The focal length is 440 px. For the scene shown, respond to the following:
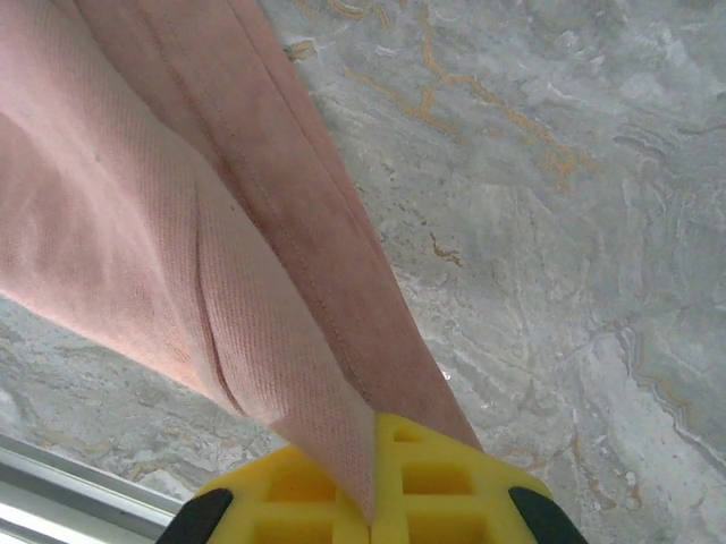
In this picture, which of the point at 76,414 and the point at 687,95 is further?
the point at 76,414

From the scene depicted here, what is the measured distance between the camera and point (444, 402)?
0.167 m

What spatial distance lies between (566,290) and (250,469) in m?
0.127

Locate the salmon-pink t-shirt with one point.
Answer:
(204, 262)

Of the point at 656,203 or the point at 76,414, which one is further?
the point at 76,414

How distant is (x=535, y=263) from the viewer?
0.511ft

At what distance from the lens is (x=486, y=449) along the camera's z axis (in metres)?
0.175

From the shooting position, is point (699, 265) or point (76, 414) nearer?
point (699, 265)

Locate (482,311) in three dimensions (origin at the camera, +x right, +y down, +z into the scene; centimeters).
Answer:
(4.3, 1.4, 16.2)

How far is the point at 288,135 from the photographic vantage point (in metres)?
0.163

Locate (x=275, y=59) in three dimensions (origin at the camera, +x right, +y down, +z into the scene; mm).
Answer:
(-31, -74, 152)

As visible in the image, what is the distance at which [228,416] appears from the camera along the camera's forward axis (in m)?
0.187

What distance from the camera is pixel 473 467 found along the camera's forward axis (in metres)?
0.069

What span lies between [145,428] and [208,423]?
30mm

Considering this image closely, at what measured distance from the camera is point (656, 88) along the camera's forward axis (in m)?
0.139

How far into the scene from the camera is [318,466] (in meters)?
0.071

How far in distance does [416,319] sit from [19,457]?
201 mm

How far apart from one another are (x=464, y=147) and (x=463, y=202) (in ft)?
0.060
